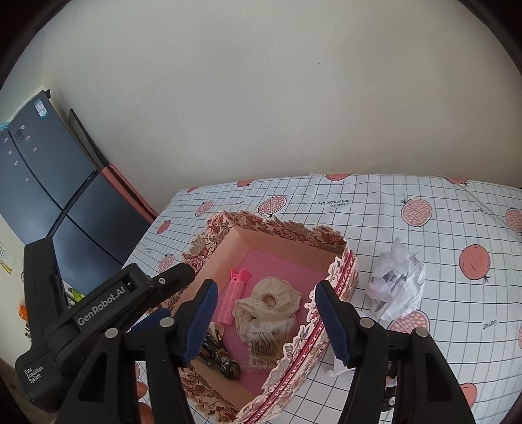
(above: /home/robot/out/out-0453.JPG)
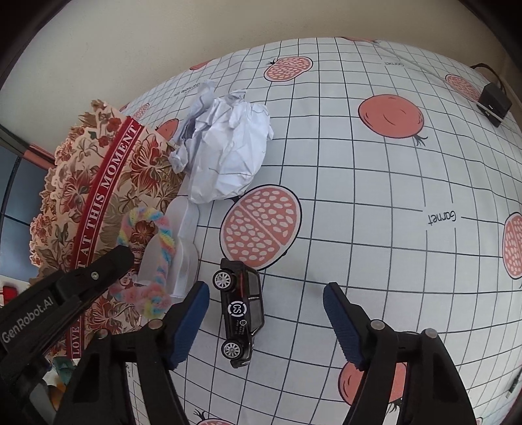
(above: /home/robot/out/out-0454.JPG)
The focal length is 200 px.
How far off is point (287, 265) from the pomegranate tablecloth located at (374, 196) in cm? 8.1
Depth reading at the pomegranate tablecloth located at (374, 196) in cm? 12.8
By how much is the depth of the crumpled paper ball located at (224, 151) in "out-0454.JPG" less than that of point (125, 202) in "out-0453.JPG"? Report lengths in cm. 118.8
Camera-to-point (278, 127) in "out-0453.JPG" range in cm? 47.5
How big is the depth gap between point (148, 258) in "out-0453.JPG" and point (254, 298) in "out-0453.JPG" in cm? 31.0
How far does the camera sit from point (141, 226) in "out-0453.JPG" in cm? 144.5
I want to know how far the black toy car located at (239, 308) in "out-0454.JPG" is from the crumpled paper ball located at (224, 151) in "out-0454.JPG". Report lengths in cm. 9.5
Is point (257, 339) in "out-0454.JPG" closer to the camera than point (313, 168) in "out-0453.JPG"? Yes.
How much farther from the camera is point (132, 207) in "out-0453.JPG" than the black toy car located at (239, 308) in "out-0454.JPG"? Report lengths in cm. 124.9
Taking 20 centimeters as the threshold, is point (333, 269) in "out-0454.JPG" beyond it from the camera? No.
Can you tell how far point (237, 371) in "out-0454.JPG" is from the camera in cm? 12.8
